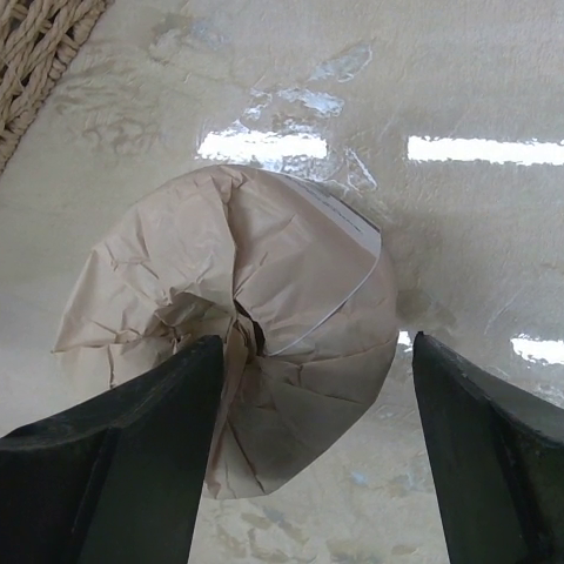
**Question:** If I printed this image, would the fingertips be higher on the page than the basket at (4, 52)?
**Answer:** No

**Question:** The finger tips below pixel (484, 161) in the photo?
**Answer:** Yes

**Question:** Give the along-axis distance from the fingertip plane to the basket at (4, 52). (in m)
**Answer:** About 0.150 m

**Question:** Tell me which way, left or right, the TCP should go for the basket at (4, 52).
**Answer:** Left

